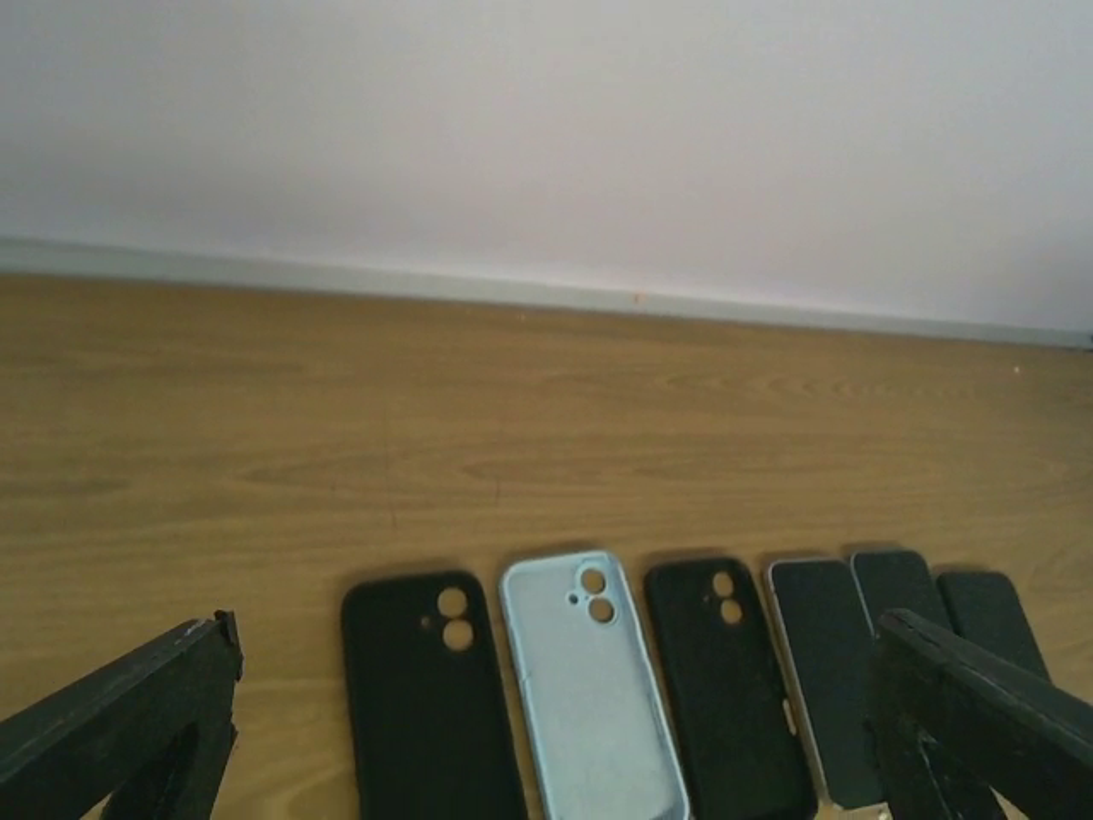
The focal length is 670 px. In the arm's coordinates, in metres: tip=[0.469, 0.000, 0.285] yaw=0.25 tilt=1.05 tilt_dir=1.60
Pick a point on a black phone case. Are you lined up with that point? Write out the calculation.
Black phone case: pixel (434, 752)
Spot straight below the gripper: (356, 782)
Gap right in the image ≈ 0.035 m
Gap up in the image ≈ 0.014 m
Image right, in the arm's axes = (cos(yaw), sin(yaw)) = (cos(0.25), sin(0.25)) = (0.969, 0.247)
Image up, in the arm's axes = (-sin(yaw), cos(yaw)) = (-0.247, 0.969)
Move = gap right × image right + gap up × image up = 0.035 × (0.969, 0.247) + 0.014 × (-0.247, 0.969) = (0.030, 0.022) m
New position = tip + move = (0.469, 0.000) + (0.030, 0.022) = (0.499, 0.022) m
Length of the move = √(0.030² + 0.022²) = 0.037 m
Lined up (within 0.02 m)? 0.037 ≥ 0.02, so no
